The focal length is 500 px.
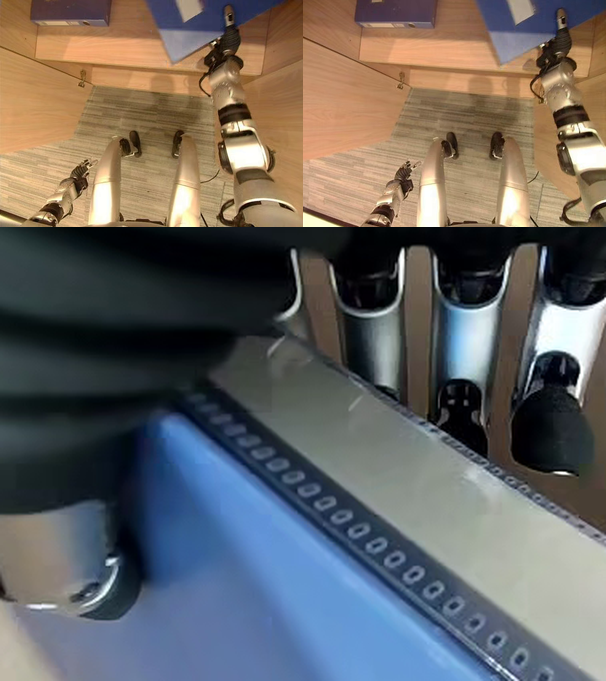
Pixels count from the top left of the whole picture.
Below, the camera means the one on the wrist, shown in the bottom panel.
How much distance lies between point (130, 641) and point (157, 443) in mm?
68

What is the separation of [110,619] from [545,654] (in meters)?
0.089

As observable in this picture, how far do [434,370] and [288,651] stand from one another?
0.083 m

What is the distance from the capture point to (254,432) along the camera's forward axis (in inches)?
3.20

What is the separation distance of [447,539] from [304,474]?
23 millimetres

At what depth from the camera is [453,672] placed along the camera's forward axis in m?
0.062

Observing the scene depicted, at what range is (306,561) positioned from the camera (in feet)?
0.229

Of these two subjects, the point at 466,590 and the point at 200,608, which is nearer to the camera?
the point at 466,590

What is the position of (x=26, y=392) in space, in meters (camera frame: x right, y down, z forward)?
(-0.033, -0.007, 0.067)

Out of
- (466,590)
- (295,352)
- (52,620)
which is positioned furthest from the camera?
(52,620)

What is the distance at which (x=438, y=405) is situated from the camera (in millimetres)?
131

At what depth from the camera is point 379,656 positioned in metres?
0.067

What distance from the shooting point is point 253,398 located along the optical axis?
0.086m

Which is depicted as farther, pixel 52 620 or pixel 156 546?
pixel 52 620

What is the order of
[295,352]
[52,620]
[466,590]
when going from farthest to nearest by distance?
[52,620] > [295,352] > [466,590]

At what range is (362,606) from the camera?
66 mm

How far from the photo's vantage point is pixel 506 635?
6.4 cm

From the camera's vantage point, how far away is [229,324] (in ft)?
0.227

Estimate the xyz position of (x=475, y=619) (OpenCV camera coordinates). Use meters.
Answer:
(0.023, 0.022, 0.065)

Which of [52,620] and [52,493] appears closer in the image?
[52,493]

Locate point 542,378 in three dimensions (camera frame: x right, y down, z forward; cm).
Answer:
(5.7, -1.8, 11.9)
